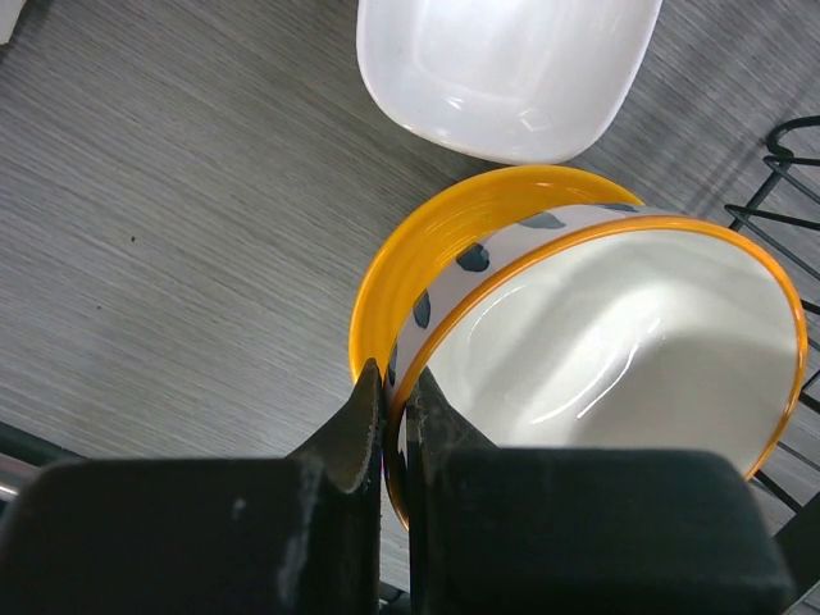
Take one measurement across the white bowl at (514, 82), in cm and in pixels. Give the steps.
Physical size ≈ 9.7 cm
Opposite edges: (364, 82), (631, 82)
Size in the image = 631 − 364 = 267 px
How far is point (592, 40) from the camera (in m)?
0.191
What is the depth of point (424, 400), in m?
0.111
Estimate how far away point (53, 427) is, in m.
0.267
